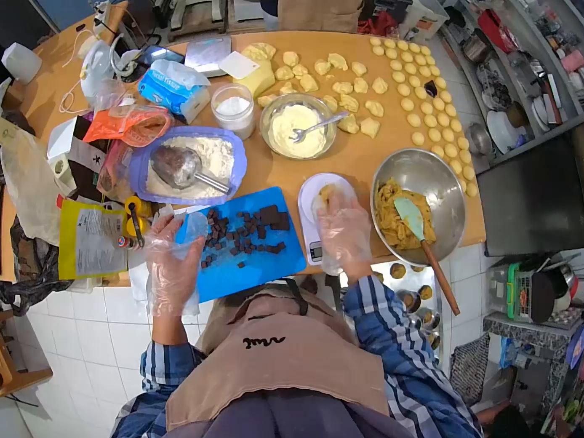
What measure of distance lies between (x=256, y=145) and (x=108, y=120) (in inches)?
13.94

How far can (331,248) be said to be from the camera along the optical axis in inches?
17.81

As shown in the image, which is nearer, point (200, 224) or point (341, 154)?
point (200, 224)

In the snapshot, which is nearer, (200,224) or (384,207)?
(200,224)

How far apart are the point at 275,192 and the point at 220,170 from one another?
13.7cm

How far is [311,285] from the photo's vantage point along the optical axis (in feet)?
4.17

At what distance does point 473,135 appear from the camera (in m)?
1.40

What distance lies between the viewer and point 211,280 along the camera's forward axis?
533mm

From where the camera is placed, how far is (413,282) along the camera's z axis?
0.85m

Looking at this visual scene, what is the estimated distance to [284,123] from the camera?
23.33 inches

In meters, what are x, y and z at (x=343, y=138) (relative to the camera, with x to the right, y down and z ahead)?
(0.130, -0.202, 0.621)

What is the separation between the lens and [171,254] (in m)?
0.33

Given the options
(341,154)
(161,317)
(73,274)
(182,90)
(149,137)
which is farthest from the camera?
(341,154)

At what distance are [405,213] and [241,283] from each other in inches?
16.05

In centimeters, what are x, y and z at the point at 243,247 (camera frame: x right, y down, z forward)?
(-10.6, 6.3, 55.6)

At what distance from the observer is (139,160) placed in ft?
1.68

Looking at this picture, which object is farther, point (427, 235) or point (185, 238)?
point (427, 235)

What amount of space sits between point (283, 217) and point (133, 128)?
0.38 m

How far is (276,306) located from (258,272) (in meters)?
0.11

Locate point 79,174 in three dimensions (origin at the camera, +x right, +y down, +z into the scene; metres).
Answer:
(-0.430, -0.093, 0.390)

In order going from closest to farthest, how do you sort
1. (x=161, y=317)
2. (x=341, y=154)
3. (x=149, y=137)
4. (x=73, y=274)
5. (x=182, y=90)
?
(x=161, y=317) → (x=73, y=274) → (x=149, y=137) → (x=182, y=90) → (x=341, y=154)

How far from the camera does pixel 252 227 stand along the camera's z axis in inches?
22.30

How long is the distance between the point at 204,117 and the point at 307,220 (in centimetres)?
37.5
